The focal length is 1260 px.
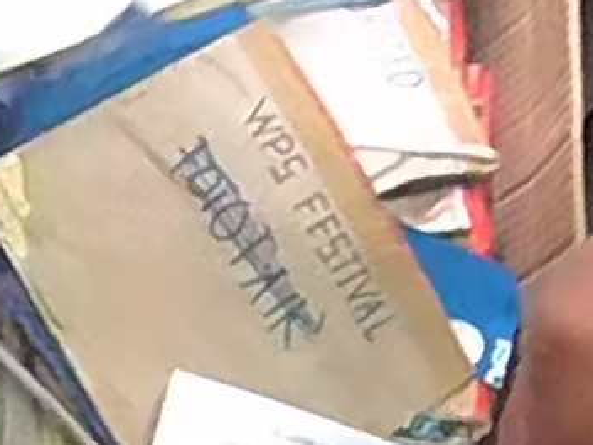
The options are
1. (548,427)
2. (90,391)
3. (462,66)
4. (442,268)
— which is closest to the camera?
(548,427)

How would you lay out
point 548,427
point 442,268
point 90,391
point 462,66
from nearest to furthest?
1. point 548,427
2. point 90,391
3. point 442,268
4. point 462,66

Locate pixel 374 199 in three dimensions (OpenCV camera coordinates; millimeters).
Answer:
(40, -12, 641)

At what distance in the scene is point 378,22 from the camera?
715 millimetres

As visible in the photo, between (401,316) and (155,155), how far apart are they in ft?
0.485

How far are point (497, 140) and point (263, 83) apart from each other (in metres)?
0.167

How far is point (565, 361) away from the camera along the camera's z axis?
0.312 metres

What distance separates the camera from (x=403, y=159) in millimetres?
664

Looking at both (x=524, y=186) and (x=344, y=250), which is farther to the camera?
(x=524, y=186)

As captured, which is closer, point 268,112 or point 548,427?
point 548,427

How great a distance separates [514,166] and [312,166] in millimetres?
140

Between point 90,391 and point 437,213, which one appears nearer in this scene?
point 90,391

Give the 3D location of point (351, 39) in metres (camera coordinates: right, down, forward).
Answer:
(0.031, -0.102, 0.700)

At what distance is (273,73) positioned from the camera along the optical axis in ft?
2.039

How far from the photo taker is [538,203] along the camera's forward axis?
26.93 inches

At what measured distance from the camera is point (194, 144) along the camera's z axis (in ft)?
1.980

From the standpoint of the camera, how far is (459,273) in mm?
659

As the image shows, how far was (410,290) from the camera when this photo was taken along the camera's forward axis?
25.18 inches

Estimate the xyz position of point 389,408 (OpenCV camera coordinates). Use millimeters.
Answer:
(47, 93, 633)

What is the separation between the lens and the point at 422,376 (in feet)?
2.092

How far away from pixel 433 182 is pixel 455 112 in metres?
0.054

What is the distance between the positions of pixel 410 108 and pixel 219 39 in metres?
0.127

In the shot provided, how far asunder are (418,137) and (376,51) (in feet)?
0.197
